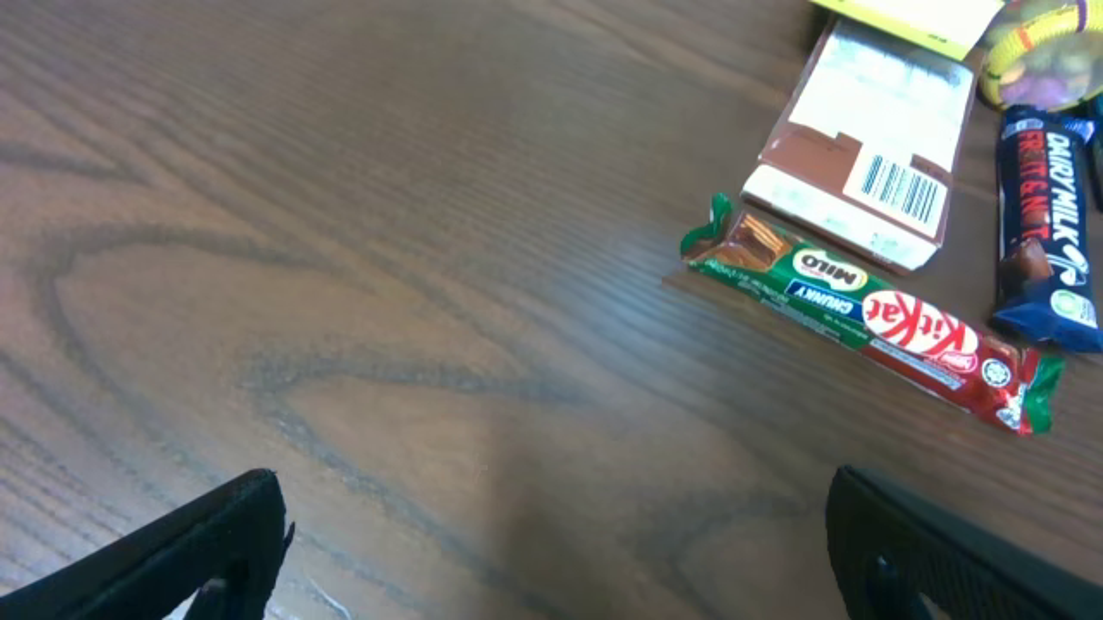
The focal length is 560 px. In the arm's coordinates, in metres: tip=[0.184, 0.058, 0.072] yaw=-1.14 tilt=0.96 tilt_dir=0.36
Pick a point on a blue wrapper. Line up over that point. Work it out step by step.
Blue wrapper: at (1046, 309)
Where the gripper would land: (520, 565)
Gap right in the picture: about 0.194 m
Gap up in the picture: about 0.088 m
Picture right, in the arm's axes = (cos(yaw), sin(yaw)) = (cos(-1.14), sin(-1.14)) = (0.418, -0.909)
Picture up, in the arm's axes = (-sin(yaw), cos(yaw)) = (0.909, 0.418)
Move = gap right * picture right + gap up * picture up = 0.194 * (0.418, -0.909) + 0.088 * (0.909, 0.418) = (0.161, -0.140) m
Goal = tip + move = (0.184, 0.058) + (0.161, -0.140) = (0.345, -0.082) m
Length of the move = sqrt(0.161^2 + (-0.140)^2) = 0.213 m
Lined up to begin with (within 0.02 m)? 0.213 >= 0.02, so no
